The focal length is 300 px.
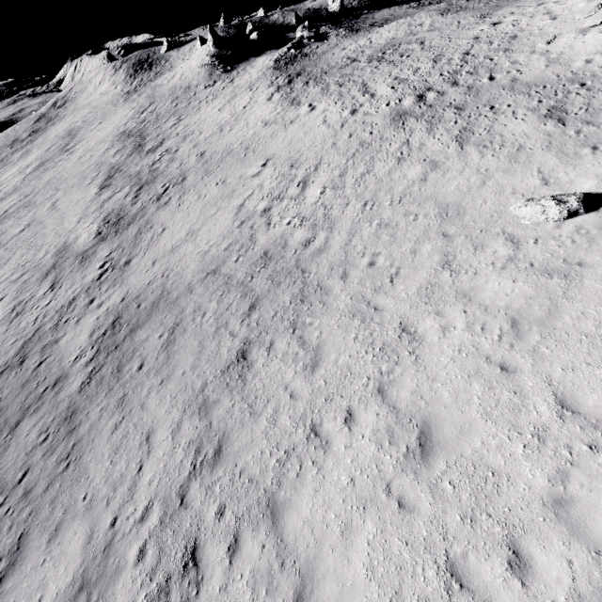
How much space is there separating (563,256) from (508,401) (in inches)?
206

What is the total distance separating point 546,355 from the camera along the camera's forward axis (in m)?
7.45

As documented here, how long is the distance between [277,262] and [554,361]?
35.2 feet

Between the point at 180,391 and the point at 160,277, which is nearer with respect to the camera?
the point at 180,391

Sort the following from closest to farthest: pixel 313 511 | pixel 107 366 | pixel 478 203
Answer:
pixel 313 511
pixel 478 203
pixel 107 366

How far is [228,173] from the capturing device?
2223 cm

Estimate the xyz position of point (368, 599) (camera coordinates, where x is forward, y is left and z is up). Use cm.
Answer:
(580, -130, -575)

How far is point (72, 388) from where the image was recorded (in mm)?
12727

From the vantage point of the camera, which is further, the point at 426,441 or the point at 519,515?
the point at 426,441

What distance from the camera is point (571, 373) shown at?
696cm

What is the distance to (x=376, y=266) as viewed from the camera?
11.9 metres

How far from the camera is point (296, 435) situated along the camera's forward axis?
8.68m

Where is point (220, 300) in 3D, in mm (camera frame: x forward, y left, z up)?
(13953, 3728, 22)

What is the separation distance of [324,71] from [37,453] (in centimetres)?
3783

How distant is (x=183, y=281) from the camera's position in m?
15.8

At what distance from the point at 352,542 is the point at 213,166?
24.6 metres

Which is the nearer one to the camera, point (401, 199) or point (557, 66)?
point (401, 199)

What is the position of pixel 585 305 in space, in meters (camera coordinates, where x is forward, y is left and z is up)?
(7.89, -7.46, -0.11)

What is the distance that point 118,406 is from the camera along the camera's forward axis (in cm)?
1141

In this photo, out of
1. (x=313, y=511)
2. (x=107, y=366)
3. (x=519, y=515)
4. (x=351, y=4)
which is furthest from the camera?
(x=351, y=4)

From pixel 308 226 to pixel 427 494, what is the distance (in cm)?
1217

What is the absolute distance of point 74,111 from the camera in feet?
204

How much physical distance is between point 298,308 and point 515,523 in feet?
28.2
